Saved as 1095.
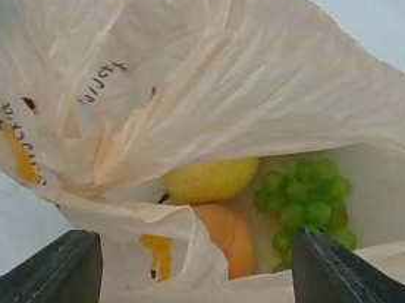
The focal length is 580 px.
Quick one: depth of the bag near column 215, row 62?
It's 23.6 cm away.
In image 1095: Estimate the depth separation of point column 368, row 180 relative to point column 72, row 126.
Roughly 22.8 cm farther from the camera.
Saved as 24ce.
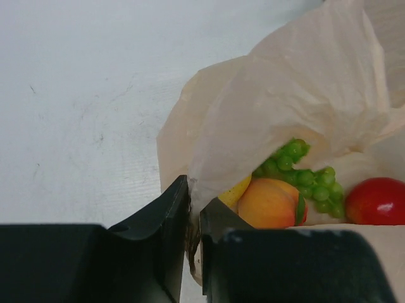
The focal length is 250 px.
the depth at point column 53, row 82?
The depth is 36.9 cm.
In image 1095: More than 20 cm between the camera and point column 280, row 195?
Yes
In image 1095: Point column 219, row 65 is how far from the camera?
Its depth is about 23.6 cm.
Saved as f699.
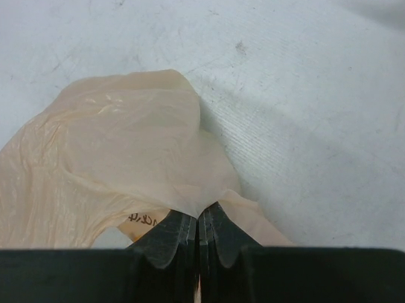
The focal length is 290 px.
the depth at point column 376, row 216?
The camera is 35.0 cm from point column 376, row 216.
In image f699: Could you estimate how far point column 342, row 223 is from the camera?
35.6 cm.
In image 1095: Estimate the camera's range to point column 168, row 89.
About 23.3 cm from the camera.
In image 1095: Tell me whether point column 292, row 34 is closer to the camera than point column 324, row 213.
Yes
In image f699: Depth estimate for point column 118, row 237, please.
Roughly 34.5 cm.
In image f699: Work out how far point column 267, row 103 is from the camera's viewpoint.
38.7 cm from the camera.
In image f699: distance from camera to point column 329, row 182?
The camera is 36.4 cm from point column 329, row 182.
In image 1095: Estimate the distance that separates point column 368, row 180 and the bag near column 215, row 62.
About 27.6 cm, straight-line.
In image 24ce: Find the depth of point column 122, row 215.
About 33.3 cm from the camera.
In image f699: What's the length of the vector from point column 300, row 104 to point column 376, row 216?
approx 16.5 cm
